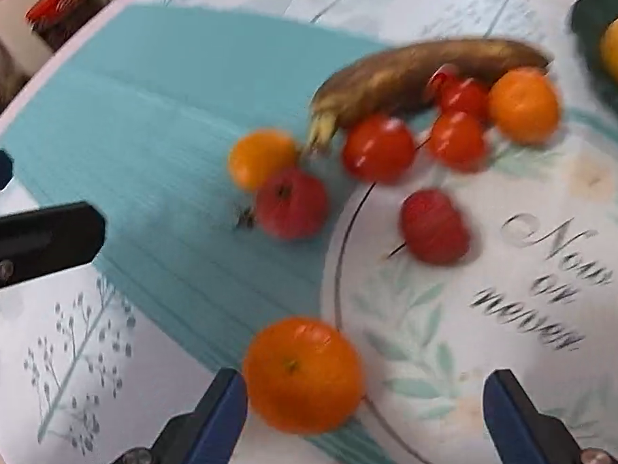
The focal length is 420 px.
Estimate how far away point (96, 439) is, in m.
0.167
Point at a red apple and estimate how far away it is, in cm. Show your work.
Pixel: (291, 203)
Edge pixels: (271, 236), (312, 175)
Size in the image = √((312 − 271)² + (236 − 175)²) = 73 px
Real size ≈ 3.3 cm
Distance from the camera = focal length × real size / size in the image = 420 × 3.3 / 73 = 19.0 cm
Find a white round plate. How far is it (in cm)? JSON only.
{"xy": [601, 376], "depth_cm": 15.7}
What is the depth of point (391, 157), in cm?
19.0
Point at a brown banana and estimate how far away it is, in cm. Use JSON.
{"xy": [418, 71], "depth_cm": 20.0}
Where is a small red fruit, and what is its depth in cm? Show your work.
Pixel: (433, 227)
Edge pixels: (412, 193), (453, 265)
Size in the image = √((453 − 412)² + (265 − 193)²) = 83 px
Real size ≈ 3.5 cm
Distance from the camera = focal length × real size / size in the image = 420 × 3.5 / 83 = 17.7 cm
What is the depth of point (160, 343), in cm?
18.6
